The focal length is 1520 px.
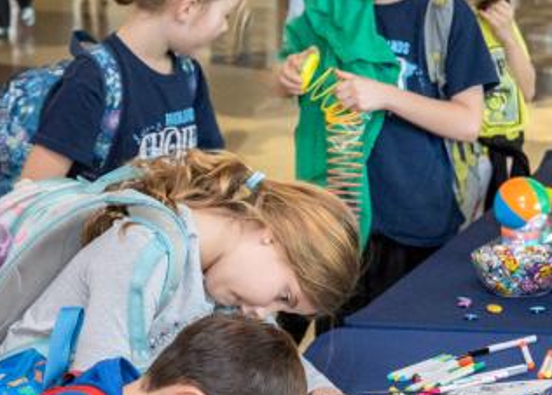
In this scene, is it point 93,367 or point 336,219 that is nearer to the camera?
point 93,367

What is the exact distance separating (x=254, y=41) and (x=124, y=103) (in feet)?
25.0

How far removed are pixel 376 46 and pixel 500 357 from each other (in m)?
1.15

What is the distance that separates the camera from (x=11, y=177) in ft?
10.4

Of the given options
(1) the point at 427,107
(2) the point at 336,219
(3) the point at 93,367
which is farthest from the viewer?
(1) the point at 427,107

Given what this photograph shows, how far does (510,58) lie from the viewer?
14.0 feet

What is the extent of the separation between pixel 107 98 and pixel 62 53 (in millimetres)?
6938

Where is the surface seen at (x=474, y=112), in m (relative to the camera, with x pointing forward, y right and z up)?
(3.49, 0.46, 0.20)

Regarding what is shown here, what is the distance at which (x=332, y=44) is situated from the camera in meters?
3.53

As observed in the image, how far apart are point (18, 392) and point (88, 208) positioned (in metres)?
0.33

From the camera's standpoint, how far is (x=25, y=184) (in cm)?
251

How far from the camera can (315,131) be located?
143 inches

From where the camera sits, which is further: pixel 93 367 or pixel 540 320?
pixel 540 320

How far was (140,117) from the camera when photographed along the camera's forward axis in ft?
10.1

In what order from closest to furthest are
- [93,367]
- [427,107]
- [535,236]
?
[93,367] → [535,236] → [427,107]

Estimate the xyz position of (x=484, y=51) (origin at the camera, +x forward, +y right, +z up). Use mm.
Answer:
(3517, 487, 341)

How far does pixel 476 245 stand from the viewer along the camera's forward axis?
321cm

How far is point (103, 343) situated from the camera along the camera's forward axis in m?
2.17

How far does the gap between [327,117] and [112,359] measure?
5.17ft

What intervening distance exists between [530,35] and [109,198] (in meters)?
8.61

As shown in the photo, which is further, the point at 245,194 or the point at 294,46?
the point at 294,46

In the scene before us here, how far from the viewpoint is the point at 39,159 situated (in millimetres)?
2974

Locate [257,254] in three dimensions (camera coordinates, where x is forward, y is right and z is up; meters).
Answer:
(2.34, -0.03, -0.09)
